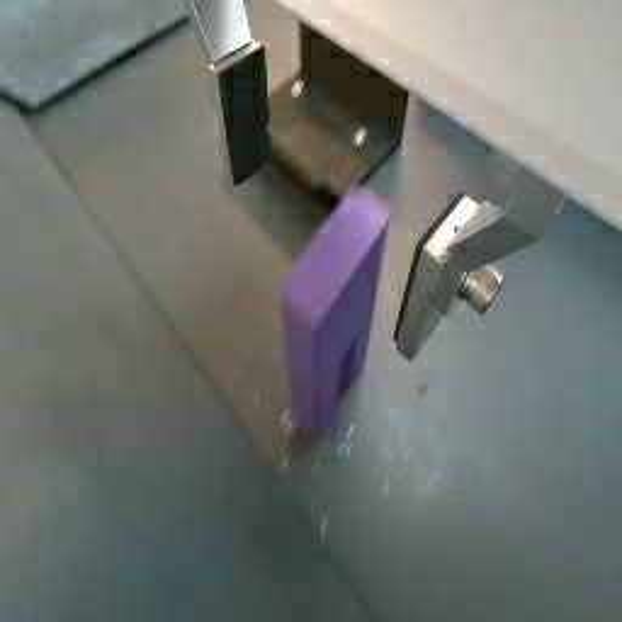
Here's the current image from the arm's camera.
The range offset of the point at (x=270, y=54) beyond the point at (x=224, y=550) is 23 centimeters.
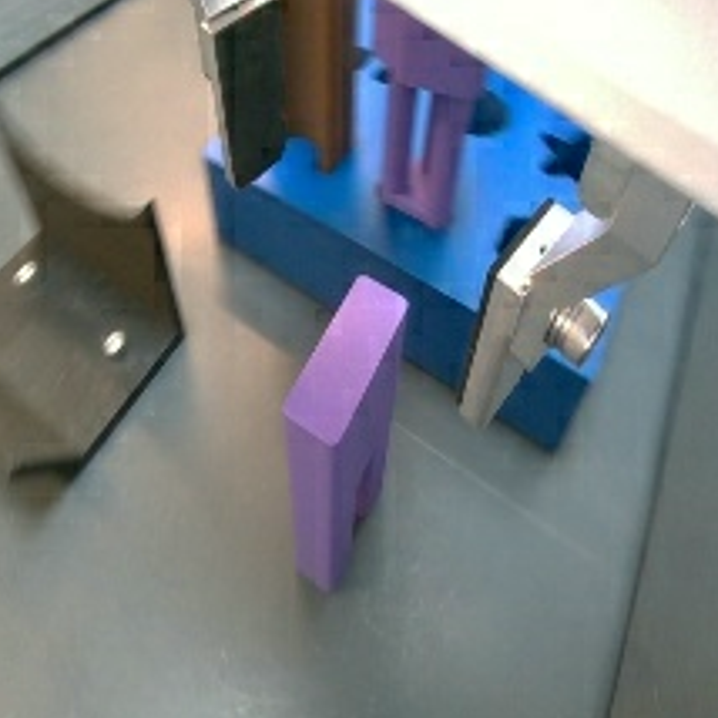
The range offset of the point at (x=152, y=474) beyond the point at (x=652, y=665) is 5 centimeters.
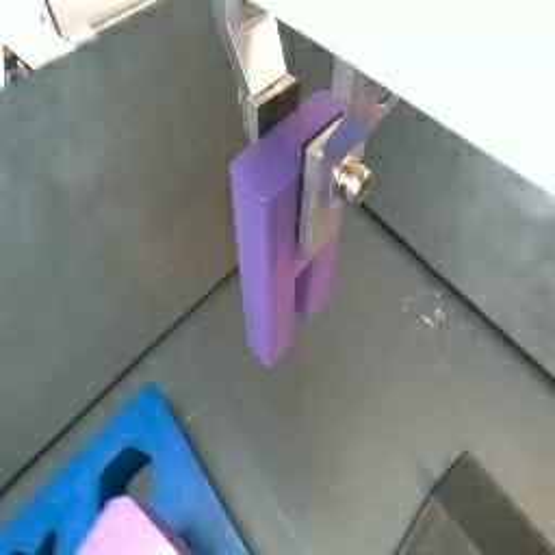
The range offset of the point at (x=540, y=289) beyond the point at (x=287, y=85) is 18 centimeters.
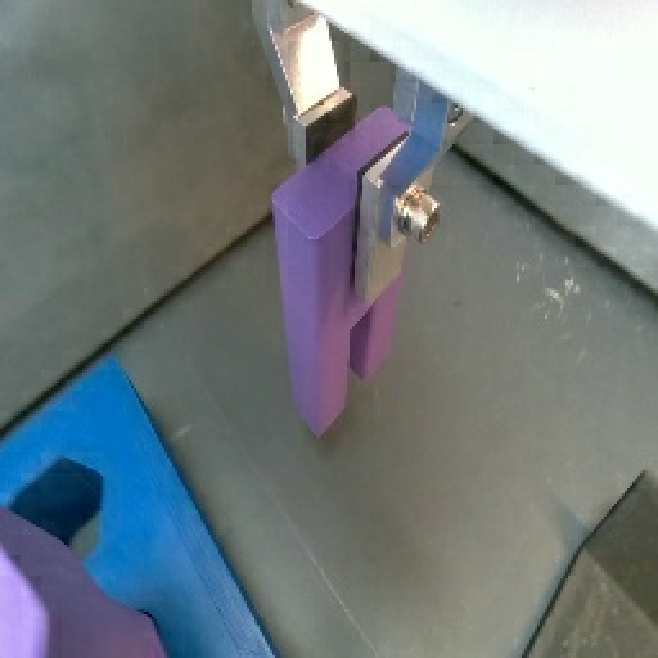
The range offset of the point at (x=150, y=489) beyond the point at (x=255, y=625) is 2 centimeters.
